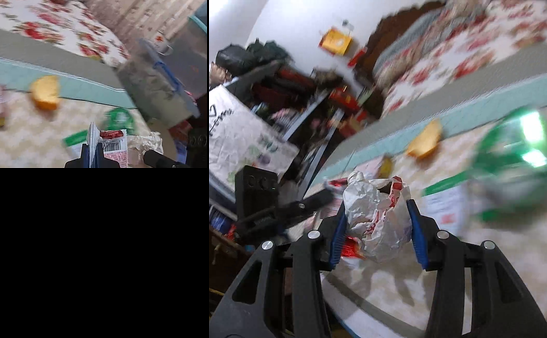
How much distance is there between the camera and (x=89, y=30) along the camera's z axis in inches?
45.95

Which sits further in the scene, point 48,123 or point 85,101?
point 85,101

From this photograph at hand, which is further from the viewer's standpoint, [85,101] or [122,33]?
[122,33]

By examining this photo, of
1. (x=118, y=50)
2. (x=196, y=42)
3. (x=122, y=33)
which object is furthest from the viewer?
(x=122, y=33)

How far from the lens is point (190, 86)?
67.2 cm

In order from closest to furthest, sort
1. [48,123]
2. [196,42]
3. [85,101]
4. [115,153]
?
[115,153] → [48,123] → [85,101] → [196,42]

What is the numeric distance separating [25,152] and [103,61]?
742mm

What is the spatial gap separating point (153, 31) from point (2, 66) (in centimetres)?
128.9

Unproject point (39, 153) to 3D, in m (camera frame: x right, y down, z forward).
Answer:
(-0.090, 0.095, 0.183)

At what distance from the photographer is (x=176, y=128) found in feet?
4.09

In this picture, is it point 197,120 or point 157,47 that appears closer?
point 157,47

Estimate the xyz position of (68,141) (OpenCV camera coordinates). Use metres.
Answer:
(-0.058, 0.094, 0.233)

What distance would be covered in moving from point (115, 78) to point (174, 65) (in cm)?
33.1

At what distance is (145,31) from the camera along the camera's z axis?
1313mm

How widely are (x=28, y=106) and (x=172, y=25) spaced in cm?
132.8

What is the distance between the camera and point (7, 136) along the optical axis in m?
0.17

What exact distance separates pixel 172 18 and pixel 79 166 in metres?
1.42

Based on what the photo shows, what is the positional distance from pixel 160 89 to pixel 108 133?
589mm

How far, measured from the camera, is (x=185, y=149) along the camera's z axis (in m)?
0.93

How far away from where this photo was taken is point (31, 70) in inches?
11.78

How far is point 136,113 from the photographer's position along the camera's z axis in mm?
509

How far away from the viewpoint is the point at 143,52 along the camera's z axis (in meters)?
0.70

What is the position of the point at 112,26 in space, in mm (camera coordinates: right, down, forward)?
(97, -601, 1486)
